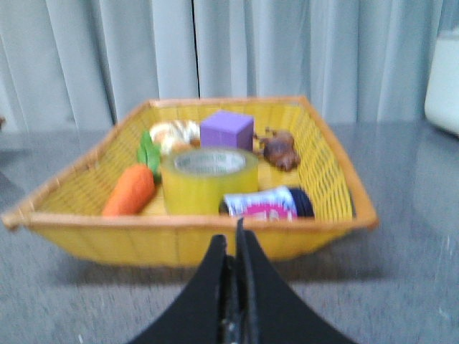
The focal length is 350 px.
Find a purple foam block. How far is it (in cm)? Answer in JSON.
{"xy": [225, 129], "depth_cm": 48.6}
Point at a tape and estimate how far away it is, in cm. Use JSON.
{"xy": [198, 175], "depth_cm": 36.1}
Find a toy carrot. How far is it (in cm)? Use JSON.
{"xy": [133, 191], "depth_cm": 39.3}
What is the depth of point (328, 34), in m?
0.691
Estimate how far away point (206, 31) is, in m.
0.708
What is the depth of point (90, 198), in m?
0.375
